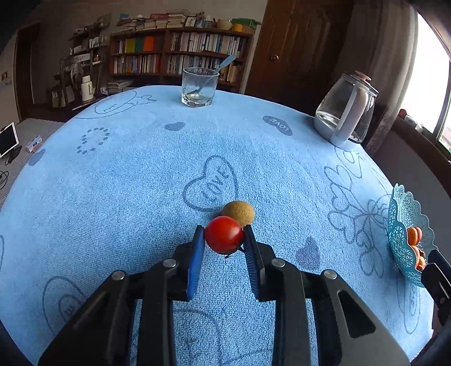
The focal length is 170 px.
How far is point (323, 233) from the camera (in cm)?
16.8
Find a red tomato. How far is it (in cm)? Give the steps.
Location: (224, 234)
Edge pixels: (209, 222), (238, 247)
Span in the image = √((238 - 209)² + (247 - 222)²) = 38 px
Real span ≈ 2.5 cm
Depth = focal length · real span / span in the image = 170 · 2.5 / 38 = 11.2 cm
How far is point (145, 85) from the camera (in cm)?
161.6
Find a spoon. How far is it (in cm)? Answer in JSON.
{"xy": [230, 58], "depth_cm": 24.9}
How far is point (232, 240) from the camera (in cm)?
10.8
